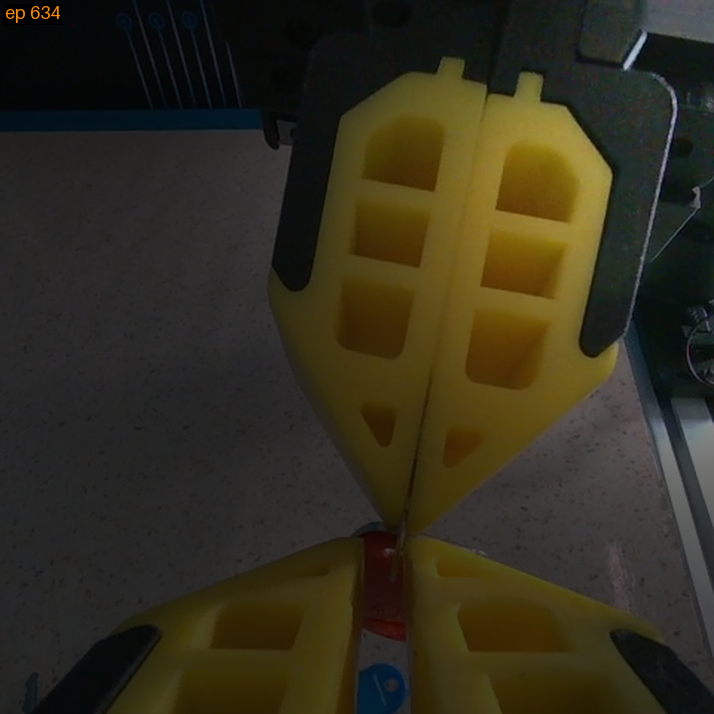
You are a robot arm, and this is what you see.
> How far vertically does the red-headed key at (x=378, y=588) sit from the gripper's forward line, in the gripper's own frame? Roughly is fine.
Down by 7 mm
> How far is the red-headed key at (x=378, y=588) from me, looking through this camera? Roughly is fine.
98 mm
